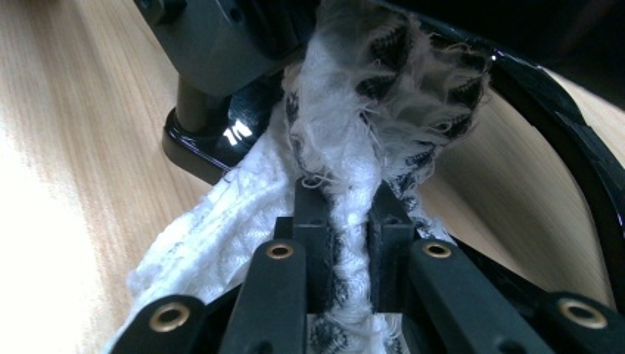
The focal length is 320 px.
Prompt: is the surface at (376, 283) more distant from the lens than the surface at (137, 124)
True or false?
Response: False.

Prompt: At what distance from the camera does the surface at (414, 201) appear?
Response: 0.102 m.

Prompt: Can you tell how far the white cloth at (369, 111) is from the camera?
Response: 0.086 m.

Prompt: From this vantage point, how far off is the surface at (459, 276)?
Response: 0.060 m.

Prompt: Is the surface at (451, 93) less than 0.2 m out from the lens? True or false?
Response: True.

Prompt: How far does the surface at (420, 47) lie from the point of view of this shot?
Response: 0.083 m.

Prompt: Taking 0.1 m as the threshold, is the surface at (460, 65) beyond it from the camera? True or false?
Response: False.

